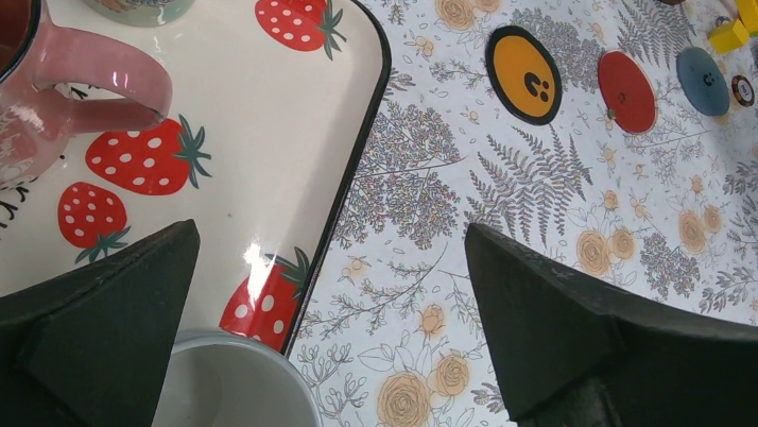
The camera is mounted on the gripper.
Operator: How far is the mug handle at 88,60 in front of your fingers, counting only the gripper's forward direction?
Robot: 4.6 centimeters
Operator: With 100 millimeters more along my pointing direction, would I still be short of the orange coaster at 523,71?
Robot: Yes
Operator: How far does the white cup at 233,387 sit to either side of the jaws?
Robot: Left: 4.7 centimeters
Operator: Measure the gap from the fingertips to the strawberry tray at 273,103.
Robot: 16.3 centimeters
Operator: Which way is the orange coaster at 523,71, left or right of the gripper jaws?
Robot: Right
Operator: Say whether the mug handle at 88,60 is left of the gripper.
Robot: Yes
